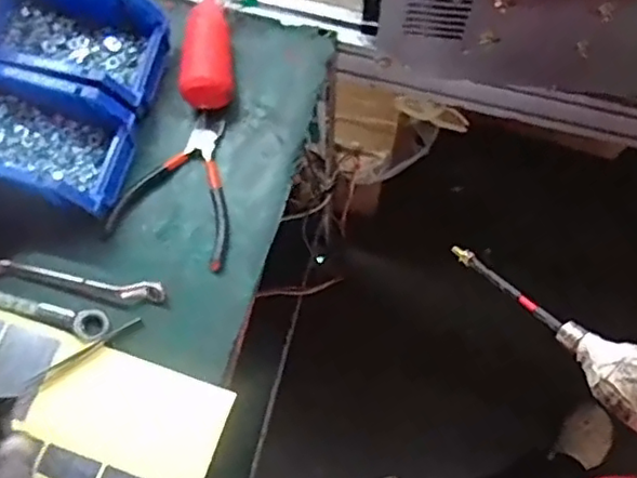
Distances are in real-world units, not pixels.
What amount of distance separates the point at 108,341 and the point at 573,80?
521 millimetres

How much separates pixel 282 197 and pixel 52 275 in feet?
0.731

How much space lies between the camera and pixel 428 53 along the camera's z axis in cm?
66.7

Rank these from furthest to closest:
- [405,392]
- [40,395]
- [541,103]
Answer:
[405,392]
[541,103]
[40,395]

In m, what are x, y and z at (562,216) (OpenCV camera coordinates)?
(0.526, -0.047, 1.426)

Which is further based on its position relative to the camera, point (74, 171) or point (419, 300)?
point (419, 300)

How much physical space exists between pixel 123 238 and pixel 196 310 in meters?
0.098

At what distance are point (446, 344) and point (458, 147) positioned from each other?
0.441 m

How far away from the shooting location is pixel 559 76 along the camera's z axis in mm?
680

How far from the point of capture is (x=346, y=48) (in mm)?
725

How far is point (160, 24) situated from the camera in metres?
0.658

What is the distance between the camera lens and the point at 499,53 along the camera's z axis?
0.656 metres

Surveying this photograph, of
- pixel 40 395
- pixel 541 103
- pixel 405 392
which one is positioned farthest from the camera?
pixel 405 392

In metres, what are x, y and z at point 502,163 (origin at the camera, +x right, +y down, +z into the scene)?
(0.396, -0.161, 1.434)

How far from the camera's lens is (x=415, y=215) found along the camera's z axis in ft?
5.028

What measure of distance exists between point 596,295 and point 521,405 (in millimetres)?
413

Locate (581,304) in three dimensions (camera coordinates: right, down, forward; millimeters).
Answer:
(606, 151, 1516)

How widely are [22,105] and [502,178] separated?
1.057m

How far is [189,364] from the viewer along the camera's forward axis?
1.939 feet

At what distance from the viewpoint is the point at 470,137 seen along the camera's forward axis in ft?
4.705

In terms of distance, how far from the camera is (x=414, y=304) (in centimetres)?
129.0

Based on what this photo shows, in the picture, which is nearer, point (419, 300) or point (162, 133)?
point (162, 133)

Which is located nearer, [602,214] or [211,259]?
[211,259]
